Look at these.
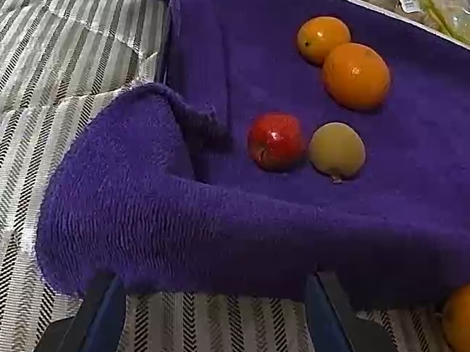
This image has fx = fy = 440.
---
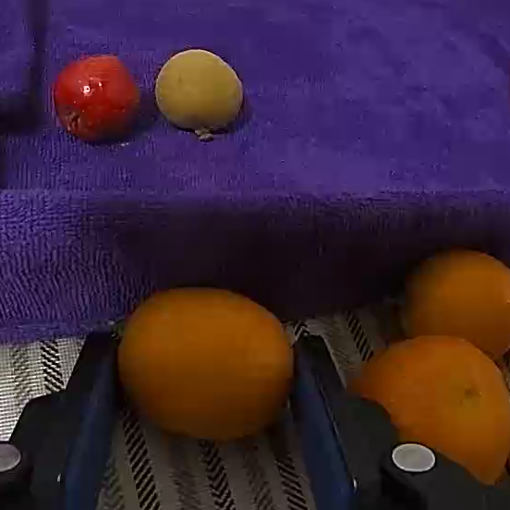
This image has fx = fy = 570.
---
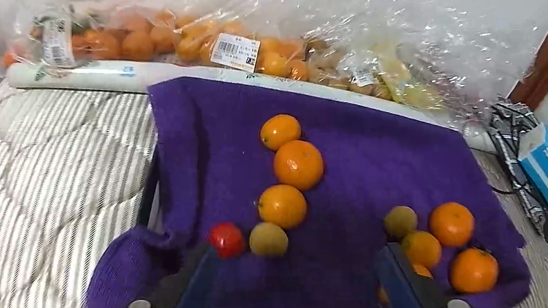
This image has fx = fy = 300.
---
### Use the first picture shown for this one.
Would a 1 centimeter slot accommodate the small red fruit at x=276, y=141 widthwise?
No.

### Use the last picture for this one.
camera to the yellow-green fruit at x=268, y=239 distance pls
About 19.6 centimeters from the camera.

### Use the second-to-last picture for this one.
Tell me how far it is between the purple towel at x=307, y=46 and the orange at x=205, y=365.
It's about 15.7 centimeters.

